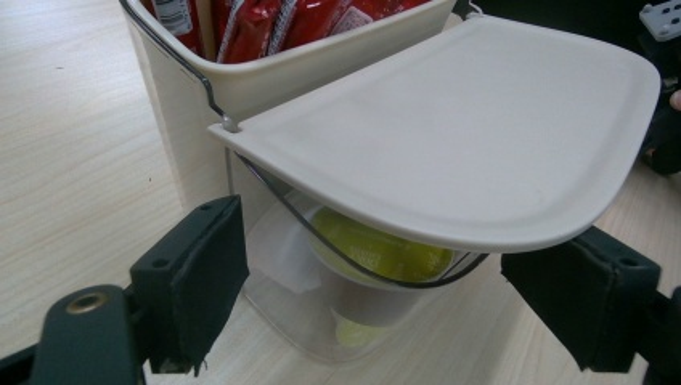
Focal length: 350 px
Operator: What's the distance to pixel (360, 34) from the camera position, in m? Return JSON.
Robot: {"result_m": 0.123}
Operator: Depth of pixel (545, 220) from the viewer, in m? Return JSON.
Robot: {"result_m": 0.070}
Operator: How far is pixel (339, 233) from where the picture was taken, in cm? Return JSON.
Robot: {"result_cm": 12.6}
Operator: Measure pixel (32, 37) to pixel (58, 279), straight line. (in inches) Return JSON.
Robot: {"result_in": 9.1}
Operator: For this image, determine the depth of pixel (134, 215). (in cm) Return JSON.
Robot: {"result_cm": 20.9}
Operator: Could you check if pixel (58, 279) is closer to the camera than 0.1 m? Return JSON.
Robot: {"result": false}
